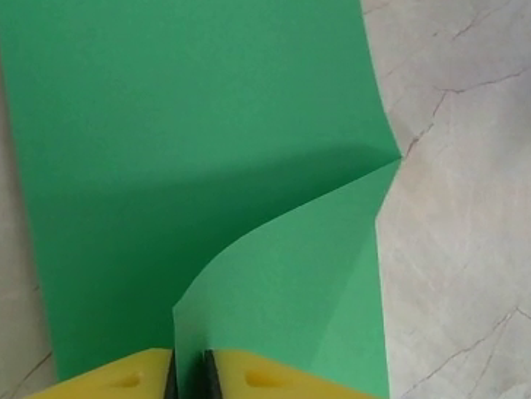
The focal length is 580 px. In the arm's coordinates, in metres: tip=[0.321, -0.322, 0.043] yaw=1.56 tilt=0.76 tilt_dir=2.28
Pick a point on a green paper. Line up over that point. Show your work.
Green paper: pixel (168, 28)
Where the gripper would land: (125, 345)
Offset right in the picture ≈ 0.009 m
Offset up in the picture ≈ 0.062 m
Picture right, in the arm's axes = (cos(yaw), sin(yaw)) = (cos(1.56), sin(1.56)) = (0.011, 1.000)
Picture up, in the arm's axes = (-sin(yaw), cos(yaw)) = (-1.000, 0.011)
Move = offset right × picture right + offset up × picture up = 0.009 × (0.011, 1.000) + 0.062 × (-1.000, 0.011) = (-0.062, 0.010) m
Target = tip + move = (0.321, -0.322) + (-0.062, 0.010) = (0.259, -0.312) m
Distance to move = √((-0.062)² + 0.010²) = 0.063 m
Lined up before moving (within 0.02 m)? 0.063 ≥ 0.02, so no
